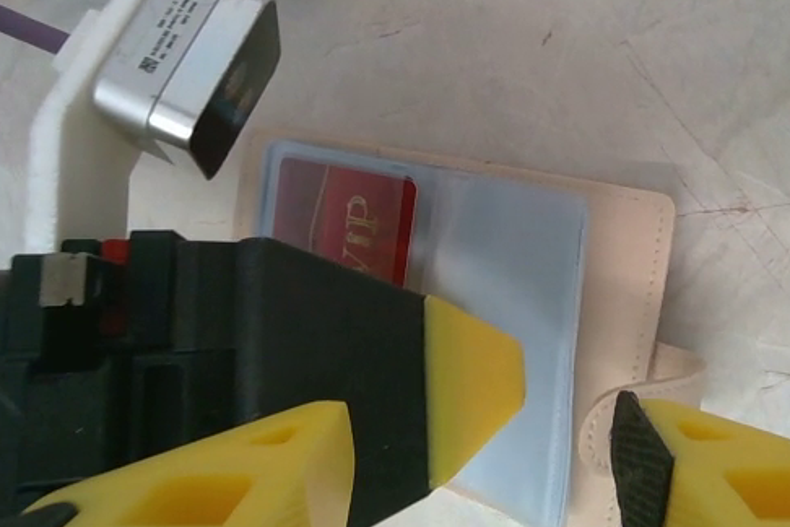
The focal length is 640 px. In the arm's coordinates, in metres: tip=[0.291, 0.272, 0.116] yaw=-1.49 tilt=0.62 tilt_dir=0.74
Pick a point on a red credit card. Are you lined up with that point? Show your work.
Red credit card: pixel (350, 215)
Spot straight below the gripper: (624, 315)
Offset right in the image ≈ -0.089 m
Offset up in the image ≈ 0.030 m
Image right, in the arm's axes = (cos(yaw), sin(yaw)) = (cos(-1.49), sin(-1.49)) = (0.081, -0.997)
Image up, in the arm's axes = (-sin(yaw), cos(yaw)) = (0.997, 0.081)
Move = offset right * image right + offset up * image up = -0.089 * (0.081, -0.997) + 0.030 * (0.997, 0.081) = (0.023, 0.091) m
New position = tip + move = (0.291, 0.272) + (0.023, 0.091) = (0.314, 0.363) m
Distance to move = sqrt(0.023^2 + 0.091^2) = 0.094 m
Lined up (within 0.02 m)? 0.094 >= 0.02, so no
